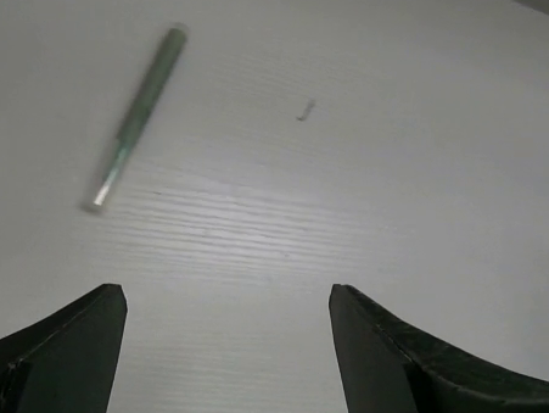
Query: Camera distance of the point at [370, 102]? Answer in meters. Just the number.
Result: 0.33
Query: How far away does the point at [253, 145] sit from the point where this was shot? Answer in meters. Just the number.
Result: 0.28
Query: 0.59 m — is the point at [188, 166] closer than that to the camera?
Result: Yes
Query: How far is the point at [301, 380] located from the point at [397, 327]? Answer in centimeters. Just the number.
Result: 18
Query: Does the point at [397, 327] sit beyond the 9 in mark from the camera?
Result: No
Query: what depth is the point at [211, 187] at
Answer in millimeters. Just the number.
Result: 267
